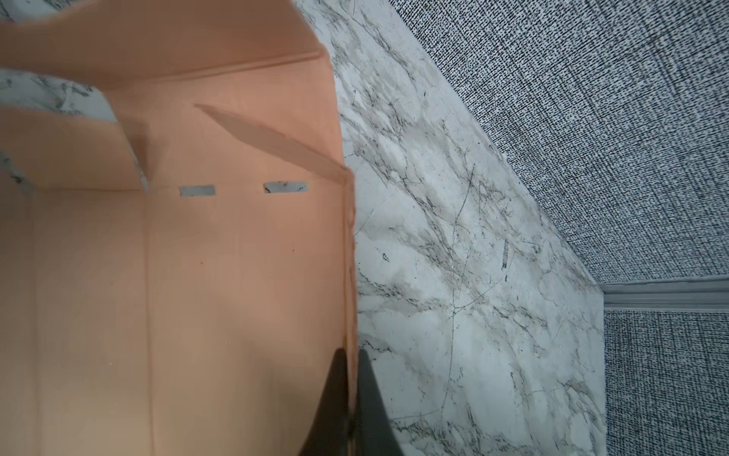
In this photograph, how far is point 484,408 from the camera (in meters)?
0.261

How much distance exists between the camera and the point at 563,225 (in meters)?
0.487

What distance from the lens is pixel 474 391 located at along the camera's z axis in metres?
0.259

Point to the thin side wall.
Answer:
(346, 253)

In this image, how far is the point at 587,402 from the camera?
366 millimetres

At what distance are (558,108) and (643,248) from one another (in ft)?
0.976

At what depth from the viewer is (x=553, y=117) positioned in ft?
1.261

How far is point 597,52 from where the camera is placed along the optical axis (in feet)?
1.045

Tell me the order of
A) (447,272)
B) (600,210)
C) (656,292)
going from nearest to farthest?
(447,272) < (600,210) < (656,292)

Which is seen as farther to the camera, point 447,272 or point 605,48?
point 605,48

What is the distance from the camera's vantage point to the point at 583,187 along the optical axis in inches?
16.80

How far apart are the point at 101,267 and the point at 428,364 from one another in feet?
0.804

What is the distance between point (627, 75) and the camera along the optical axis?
1.048 ft

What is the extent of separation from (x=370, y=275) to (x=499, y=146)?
0.359 metres

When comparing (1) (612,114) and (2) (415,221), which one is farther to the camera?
(1) (612,114)

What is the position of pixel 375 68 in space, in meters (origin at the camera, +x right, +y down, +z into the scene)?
(0.026, -0.163, 0.298)

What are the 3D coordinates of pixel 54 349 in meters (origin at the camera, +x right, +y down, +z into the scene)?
(-0.131, 0.054, 0.112)

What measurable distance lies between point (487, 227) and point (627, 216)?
0.957ft
